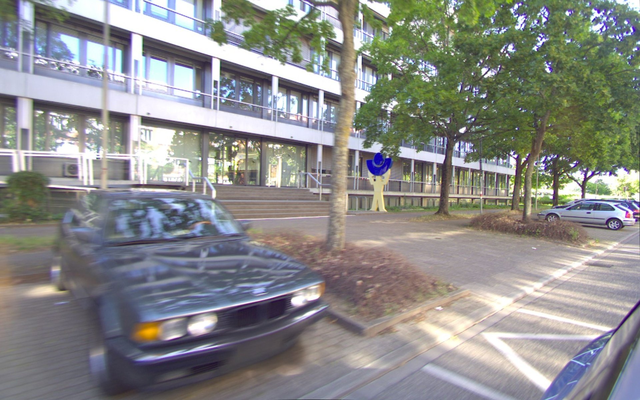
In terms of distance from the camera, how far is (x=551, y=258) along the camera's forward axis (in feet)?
26.5

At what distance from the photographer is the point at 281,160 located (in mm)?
20186

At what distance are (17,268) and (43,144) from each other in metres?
11.7

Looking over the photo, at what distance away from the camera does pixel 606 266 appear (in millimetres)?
7476

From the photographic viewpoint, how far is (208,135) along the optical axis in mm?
18445

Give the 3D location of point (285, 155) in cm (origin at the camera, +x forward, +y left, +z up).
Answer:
(2244, 204, 267)

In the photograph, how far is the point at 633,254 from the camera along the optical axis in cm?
931

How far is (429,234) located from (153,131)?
14328 mm

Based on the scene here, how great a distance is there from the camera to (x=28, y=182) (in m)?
9.15

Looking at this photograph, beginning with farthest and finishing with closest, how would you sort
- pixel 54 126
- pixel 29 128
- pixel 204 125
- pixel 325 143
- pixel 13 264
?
pixel 325 143 → pixel 204 125 → pixel 54 126 → pixel 29 128 → pixel 13 264

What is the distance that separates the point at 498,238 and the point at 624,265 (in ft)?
10.1

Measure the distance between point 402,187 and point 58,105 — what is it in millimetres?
25367

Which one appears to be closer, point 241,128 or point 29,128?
point 29,128

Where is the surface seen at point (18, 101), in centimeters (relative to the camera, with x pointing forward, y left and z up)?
(1232, 1106, 340)

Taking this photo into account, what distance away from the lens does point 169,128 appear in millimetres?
17586

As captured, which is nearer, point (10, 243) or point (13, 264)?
point (13, 264)

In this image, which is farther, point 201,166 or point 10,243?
point 201,166

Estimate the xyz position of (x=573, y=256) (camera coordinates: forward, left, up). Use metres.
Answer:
(8.57, -6.67, -1.50)

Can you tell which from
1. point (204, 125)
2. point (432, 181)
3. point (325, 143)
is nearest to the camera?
point (204, 125)

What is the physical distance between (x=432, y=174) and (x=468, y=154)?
1316 cm

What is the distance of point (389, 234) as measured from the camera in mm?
10315

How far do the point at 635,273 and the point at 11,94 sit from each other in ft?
63.6

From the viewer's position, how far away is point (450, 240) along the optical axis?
9770 millimetres
